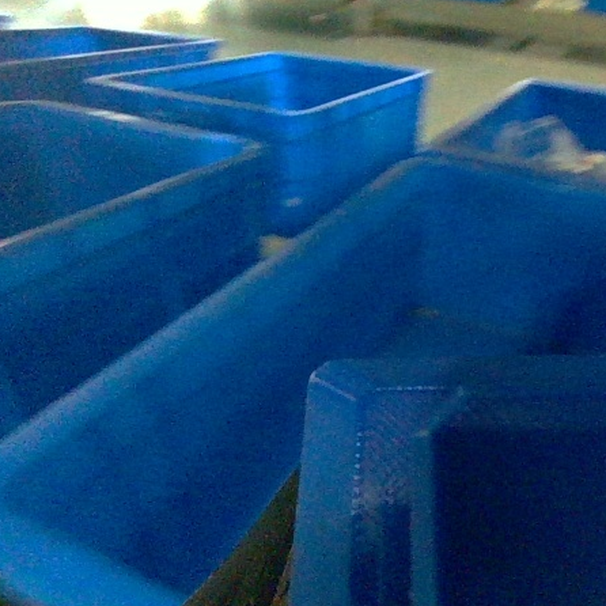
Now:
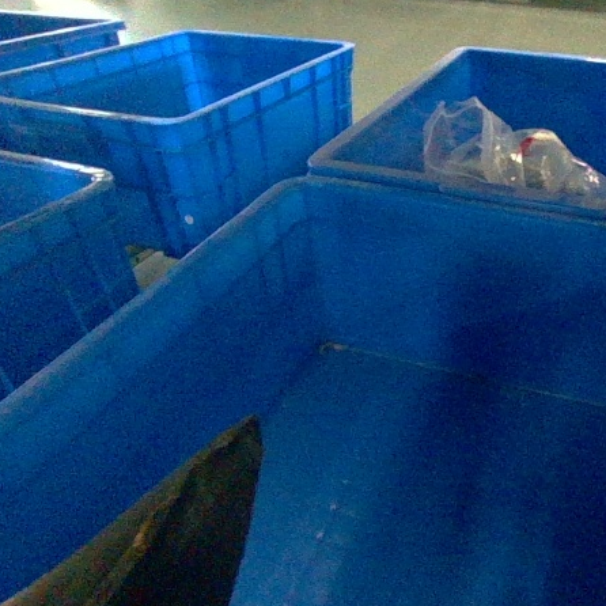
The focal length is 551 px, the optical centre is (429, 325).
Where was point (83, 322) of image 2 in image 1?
[226, 267]
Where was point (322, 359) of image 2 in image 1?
[419, 320]
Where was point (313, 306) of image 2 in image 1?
[417, 271]
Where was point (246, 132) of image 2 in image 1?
[345, 132]
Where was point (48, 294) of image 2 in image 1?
[208, 236]
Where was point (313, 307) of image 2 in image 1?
[417, 272]
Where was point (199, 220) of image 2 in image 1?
[303, 203]
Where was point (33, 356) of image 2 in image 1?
[189, 288]
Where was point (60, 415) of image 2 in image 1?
[285, 291]
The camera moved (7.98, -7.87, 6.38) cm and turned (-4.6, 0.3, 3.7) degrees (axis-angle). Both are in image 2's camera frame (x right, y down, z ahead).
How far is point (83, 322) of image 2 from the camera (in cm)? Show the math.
Match in image 1: (226, 267)
Lens distortion: small
Without the rotation = (226, 267) rotated by (4.6, -0.3, -3.7) degrees = (216, 235)
Shift in x = 216 − 83 = 133 px
Pixels from centre = 216 − 429 = -213 px
Depth = (focal length × move right − pixels from centre × move ahead) / shift = (551 × 7.98 − (-213) × 6.38) / 133 = (4396.98 − (-1358.94)) / 133 = 5755.92 / 133 = 43.3 cm
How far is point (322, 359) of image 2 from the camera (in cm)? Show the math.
Match in image 1: (419, 320)
Lens distortion: small
Without the rotation = (419, 320) rotated by (4.6, -0.3, -3.7) degrees = (414, 276)
Shift in x = 414 − 322 = 92 px
Pixels from centre = 414 − 429 = -15 px
Depth = (focal length × move right − pixels from centre × move ahead) / shift = (551 × 7.98 − (-15) × 6.38) / 92 = (4396.98 − (-95.7)) / 92 = 4492.68 / 92 = 48.8 cm
